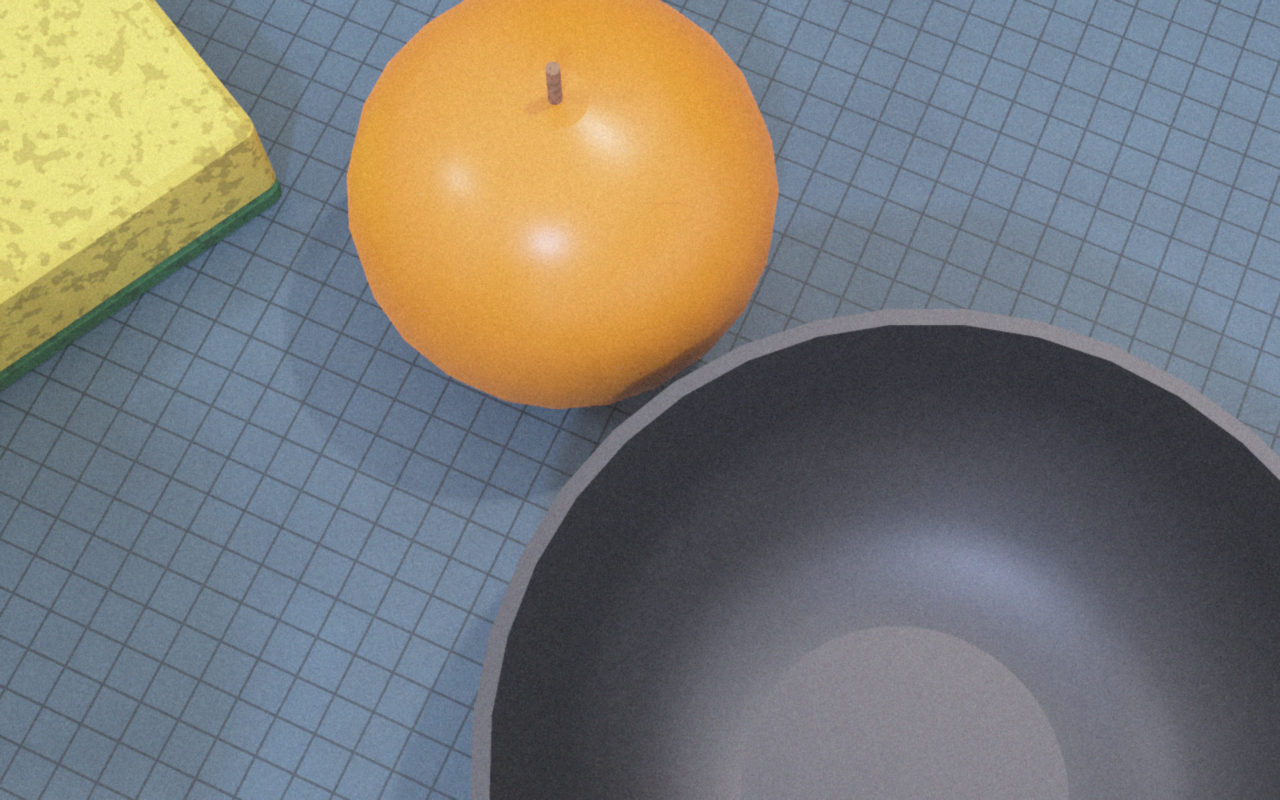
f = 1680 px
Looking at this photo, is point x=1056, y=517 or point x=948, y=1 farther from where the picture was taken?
point x=948, y=1

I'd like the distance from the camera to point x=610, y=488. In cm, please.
29.3 cm

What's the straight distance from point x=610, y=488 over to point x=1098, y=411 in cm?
9.0 cm

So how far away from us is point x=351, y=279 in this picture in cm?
35.6 cm

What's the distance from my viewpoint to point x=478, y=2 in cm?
30.3 cm

